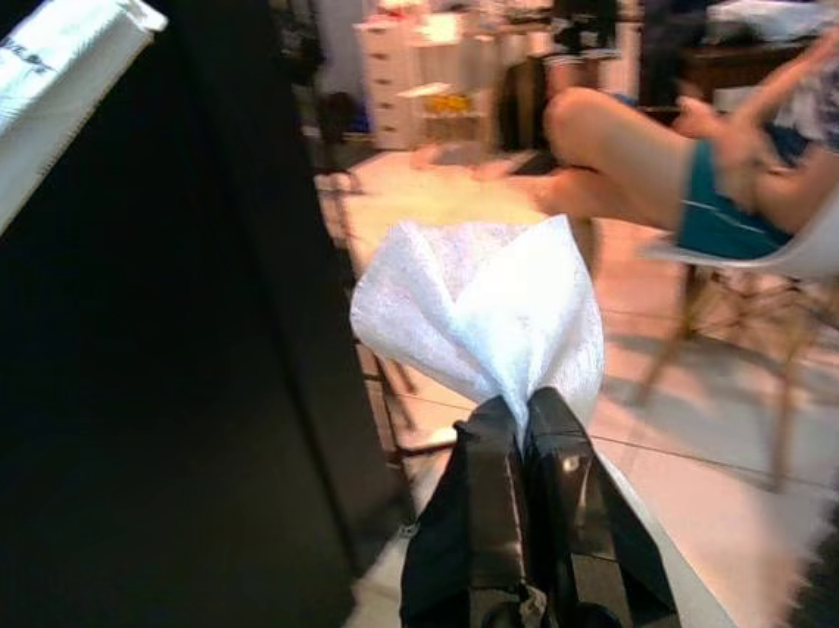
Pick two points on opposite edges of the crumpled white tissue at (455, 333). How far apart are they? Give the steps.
True size ≈ 4.9 cm
Opposite edges: (360, 337), (601, 328)
Apparent size = √((601 - 360)² + (337 - 328)²) = 241 px
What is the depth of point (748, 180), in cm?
94.8
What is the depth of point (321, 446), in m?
0.866
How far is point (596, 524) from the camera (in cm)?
6.9
